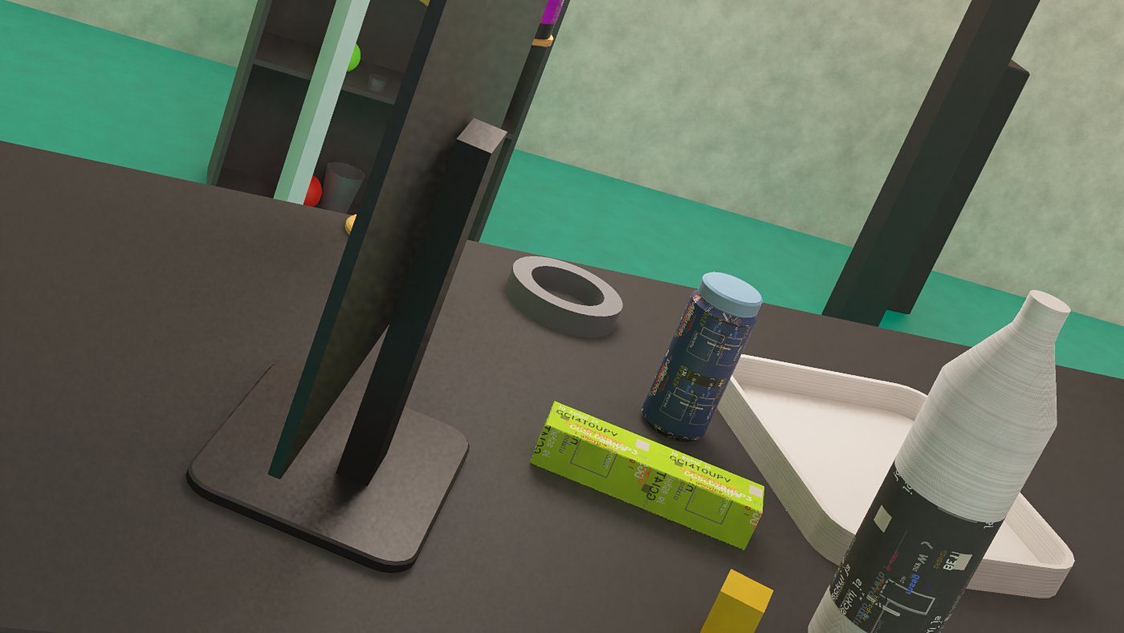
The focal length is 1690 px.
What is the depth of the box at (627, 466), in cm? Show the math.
Real span ≈ 18.7 cm
Edge pixels: (541, 431), (759, 520)
Span in pixels = √((759 - 541)² + (520 - 431)²) = 235 px
Distance = focal length · real span / span in pixels = 1690 · 18.7 / 235 = 134.5 cm
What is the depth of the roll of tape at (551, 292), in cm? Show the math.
Real span ≈ 11.1 cm
Edge pixels: (509, 275), (617, 318)
Span in pixels = √((617 - 509)² + (318 - 275)²) = 116 px
Distance = focal length · real span / span in pixels = 1690 · 11.1 / 116 = 161.7 cm
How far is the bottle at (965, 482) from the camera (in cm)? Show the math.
Real span ≈ 8.6 cm
Edge pixels: (900, 448), (1011, 506)
Span in pixels = √((1011 - 900)² + (506 - 448)²) = 125 px
Distance = focal length · real span / span in pixels = 1690 · 8.6 / 125 = 116.3 cm
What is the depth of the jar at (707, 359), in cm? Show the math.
Real span ≈ 5.9 cm
Edge pixels: (670, 342), (733, 371)
Span in pixels = √((733 - 670)² + (371 - 342)²) = 69 px
Distance = focal length · real span / span in pixels = 1690 · 5.9 / 69 = 144.5 cm
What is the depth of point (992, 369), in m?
1.159
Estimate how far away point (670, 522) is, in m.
1.351
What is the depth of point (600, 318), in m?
1.606
